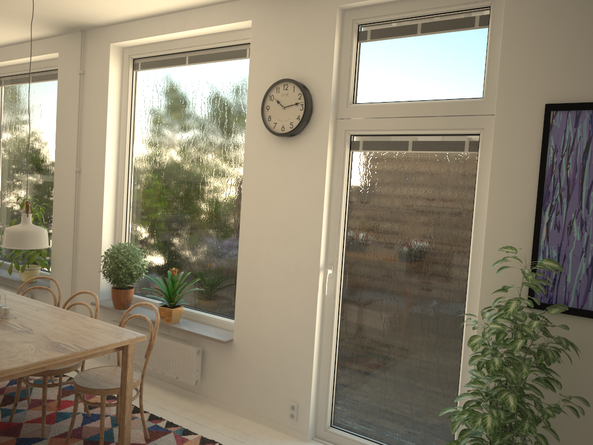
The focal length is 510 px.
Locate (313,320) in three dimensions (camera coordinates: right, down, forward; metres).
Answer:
(0.11, 0.65, 3.26)

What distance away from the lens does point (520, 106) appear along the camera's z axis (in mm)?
2565

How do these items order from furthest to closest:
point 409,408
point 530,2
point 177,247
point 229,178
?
point 177,247
point 229,178
point 409,408
point 530,2

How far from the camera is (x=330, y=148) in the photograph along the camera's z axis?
322 centimetres

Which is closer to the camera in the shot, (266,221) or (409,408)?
(409,408)

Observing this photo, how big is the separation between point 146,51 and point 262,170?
1719 mm

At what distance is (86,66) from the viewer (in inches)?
180

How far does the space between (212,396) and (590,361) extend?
249 cm

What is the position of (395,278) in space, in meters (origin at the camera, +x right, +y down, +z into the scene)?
(0.59, 0.36, 3.08)

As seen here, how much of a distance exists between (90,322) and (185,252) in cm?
122

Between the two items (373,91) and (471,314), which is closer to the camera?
(471,314)

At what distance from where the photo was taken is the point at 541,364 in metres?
2.33

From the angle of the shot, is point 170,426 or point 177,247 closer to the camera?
point 170,426

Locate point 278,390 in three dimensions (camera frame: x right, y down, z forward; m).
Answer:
(-0.12, 1.15, 3.42)

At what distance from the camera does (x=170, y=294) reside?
3924mm

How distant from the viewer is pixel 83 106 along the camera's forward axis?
4.61 m

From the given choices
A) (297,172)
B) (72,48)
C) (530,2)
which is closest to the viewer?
(530,2)

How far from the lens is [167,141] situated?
14.0 feet

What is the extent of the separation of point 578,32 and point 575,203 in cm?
80

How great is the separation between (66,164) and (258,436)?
3039 millimetres

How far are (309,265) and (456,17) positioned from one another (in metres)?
1.69

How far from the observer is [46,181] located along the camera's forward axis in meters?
5.26

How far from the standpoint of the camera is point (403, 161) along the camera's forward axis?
304 cm
